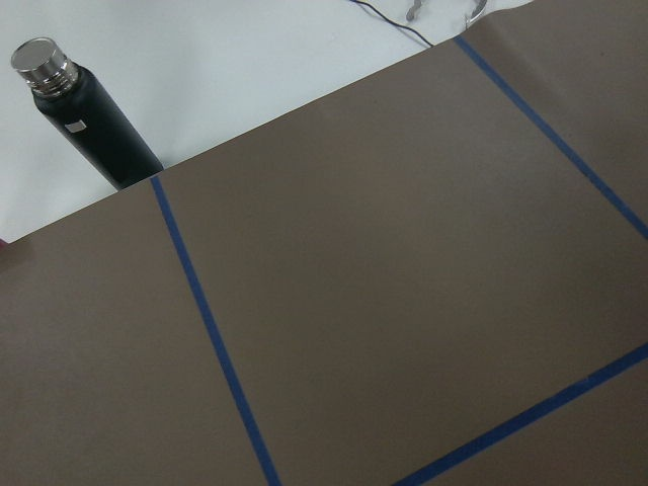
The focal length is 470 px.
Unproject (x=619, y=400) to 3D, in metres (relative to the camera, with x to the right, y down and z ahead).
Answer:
(0.201, 0.105, 0.319)

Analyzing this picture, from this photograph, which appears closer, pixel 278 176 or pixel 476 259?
pixel 476 259

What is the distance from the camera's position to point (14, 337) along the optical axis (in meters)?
0.413

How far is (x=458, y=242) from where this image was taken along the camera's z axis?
1.282 ft

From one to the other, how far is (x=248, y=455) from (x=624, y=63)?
1.572ft

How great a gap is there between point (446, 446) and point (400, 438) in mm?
31

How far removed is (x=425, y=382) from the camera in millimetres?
347

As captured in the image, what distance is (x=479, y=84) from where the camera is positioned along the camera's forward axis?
1.493 feet

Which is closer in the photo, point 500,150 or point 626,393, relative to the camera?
point 626,393

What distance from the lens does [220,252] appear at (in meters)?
0.417

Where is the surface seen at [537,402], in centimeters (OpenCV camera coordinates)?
(14.8, 10.9, 32.8)

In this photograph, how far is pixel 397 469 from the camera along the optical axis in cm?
32.5

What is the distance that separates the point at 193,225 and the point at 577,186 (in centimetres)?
33.7

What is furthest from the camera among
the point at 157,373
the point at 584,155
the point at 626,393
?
the point at 584,155

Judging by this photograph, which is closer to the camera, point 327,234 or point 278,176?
point 327,234

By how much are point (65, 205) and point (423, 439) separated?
0.491 metres

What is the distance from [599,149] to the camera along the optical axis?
41.0 cm

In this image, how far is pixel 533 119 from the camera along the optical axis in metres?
0.431

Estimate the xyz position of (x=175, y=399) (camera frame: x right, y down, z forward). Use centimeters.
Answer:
(-11.7, 12.1, 37.0)

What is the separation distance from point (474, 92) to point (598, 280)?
0.681 feet

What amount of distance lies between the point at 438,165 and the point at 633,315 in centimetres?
19.2

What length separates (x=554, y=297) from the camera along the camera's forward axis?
0.360 meters

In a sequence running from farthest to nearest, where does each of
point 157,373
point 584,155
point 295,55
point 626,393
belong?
point 295,55, point 584,155, point 157,373, point 626,393
